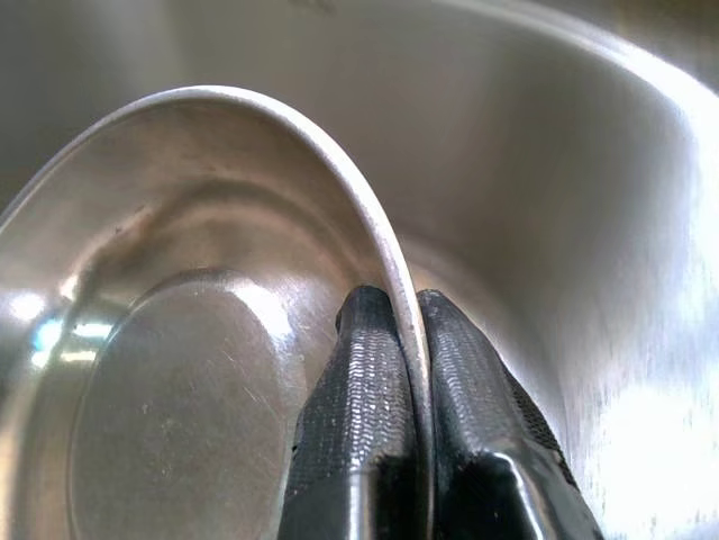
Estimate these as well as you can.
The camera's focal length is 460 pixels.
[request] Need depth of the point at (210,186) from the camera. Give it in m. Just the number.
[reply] 0.152
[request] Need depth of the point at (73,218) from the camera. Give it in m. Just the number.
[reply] 0.167
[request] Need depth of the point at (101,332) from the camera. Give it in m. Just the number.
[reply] 0.173
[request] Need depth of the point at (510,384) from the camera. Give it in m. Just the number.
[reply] 0.067
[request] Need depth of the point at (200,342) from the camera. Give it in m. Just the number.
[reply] 0.146
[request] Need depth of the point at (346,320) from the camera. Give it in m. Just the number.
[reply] 0.080
